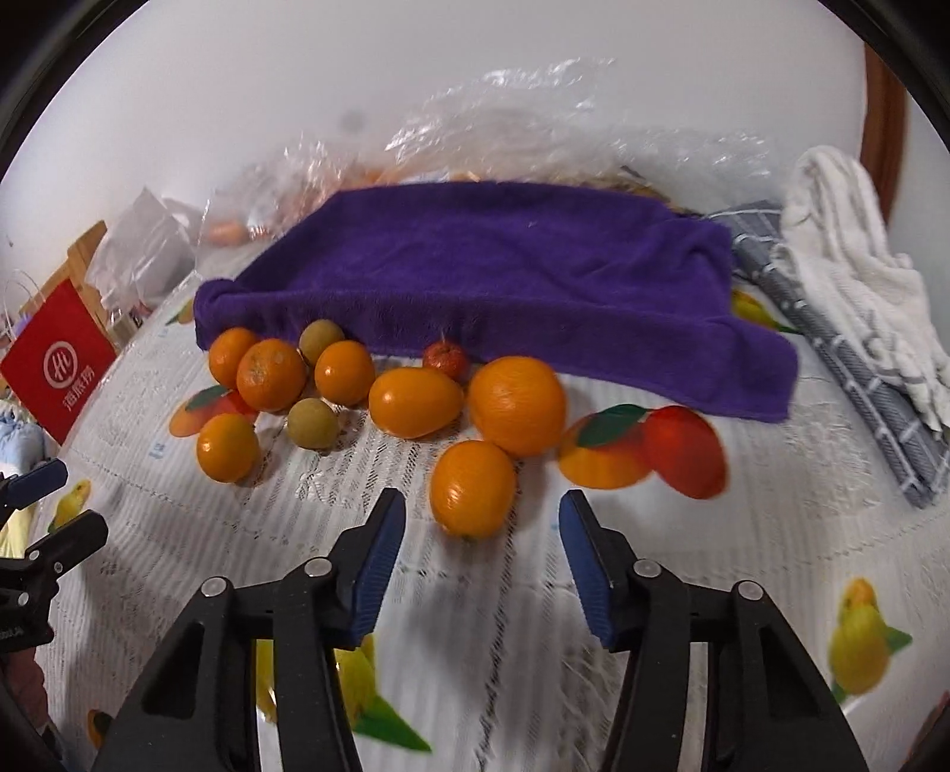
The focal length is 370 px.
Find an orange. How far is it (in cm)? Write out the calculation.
Position in the image: (516, 395)
Opposite edges: (517, 356), (517, 456)
Apparent span = 456 - 356 = 100 px
Actual span ~ 3.9 cm
Depth = focal length * actual span / apparent span = 370 * 3.9 / 100 = 14.4 cm
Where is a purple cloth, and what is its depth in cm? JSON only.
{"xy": [601, 285], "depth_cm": 23.0}
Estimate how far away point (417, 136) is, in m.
0.327
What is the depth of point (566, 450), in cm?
15.7
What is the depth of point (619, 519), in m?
0.134
